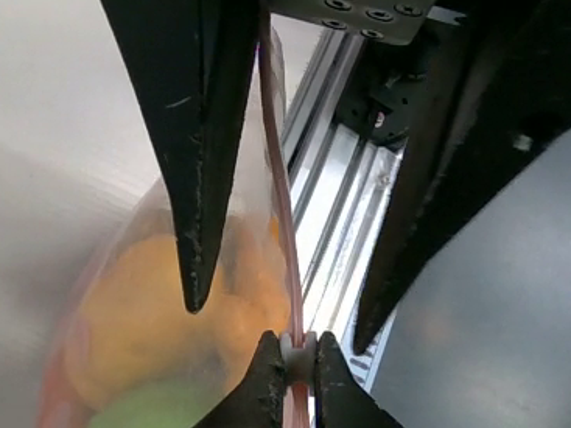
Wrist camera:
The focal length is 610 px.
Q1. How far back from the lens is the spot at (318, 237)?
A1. approximately 510 millimetres

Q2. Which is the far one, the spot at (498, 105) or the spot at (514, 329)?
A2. the spot at (514, 329)

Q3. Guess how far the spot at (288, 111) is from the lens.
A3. approximately 533 millimetres

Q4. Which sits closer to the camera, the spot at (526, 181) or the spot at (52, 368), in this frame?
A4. the spot at (52, 368)

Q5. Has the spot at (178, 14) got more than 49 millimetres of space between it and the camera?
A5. yes

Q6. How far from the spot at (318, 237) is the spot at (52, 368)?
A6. approximately 228 millimetres

